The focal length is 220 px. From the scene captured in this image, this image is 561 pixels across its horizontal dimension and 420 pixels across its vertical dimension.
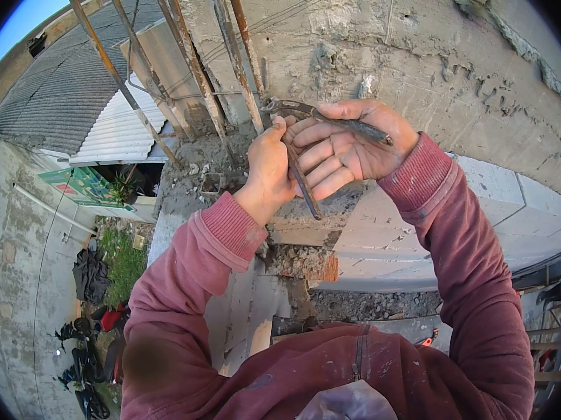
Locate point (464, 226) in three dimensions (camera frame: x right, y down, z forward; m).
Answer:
(0.188, 0.016, 0.159)

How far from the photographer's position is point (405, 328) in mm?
1103

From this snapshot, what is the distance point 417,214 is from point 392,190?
1.40 inches

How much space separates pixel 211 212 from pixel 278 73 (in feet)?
0.72

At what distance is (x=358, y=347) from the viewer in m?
0.24

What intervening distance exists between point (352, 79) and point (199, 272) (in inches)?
13.10

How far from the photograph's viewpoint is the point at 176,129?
0.40 m

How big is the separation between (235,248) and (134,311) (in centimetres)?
15.4

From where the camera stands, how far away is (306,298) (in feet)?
1.70

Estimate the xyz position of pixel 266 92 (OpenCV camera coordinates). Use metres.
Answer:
(-0.021, -0.187, 0.305)

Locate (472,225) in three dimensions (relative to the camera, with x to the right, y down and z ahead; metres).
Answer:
(0.201, 0.015, 0.158)

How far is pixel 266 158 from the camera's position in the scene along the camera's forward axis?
0.732 ft

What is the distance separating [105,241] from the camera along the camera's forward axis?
352.6 centimetres

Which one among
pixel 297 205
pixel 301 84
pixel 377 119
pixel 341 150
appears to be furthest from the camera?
pixel 297 205

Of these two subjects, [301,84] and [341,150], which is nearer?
[341,150]

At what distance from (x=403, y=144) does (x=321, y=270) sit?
511 mm

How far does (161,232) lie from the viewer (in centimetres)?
33.2

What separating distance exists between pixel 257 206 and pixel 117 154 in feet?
6.77

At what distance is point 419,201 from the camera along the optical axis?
177 mm

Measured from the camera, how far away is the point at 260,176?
0.22 metres

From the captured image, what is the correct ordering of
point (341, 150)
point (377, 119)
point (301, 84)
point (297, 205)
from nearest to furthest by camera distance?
point (377, 119) → point (341, 150) → point (301, 84) → point (297, 205)

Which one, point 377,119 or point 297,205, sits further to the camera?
point 297,205
